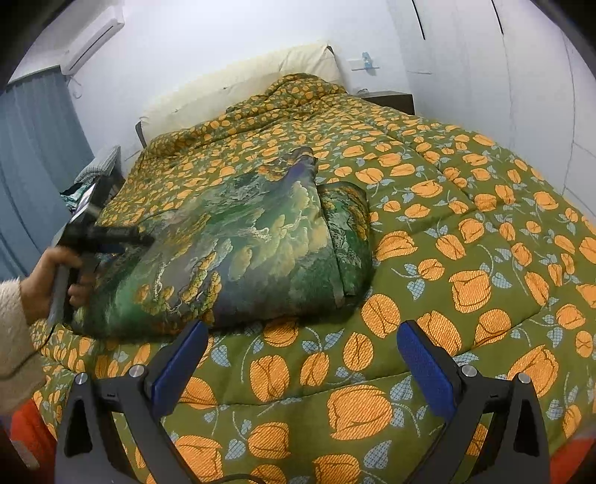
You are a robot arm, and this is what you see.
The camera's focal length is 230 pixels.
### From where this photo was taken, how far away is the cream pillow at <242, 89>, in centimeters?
About 120.6 cm.

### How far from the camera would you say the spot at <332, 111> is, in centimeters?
Roughly 91.0 cm from the viewpoint.

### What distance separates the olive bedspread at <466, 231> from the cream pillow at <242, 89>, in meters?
~1.548 m

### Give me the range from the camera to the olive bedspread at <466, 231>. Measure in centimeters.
22.1 cm.

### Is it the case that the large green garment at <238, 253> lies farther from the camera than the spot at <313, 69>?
No.

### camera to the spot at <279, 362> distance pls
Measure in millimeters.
Depth: 187 mm.

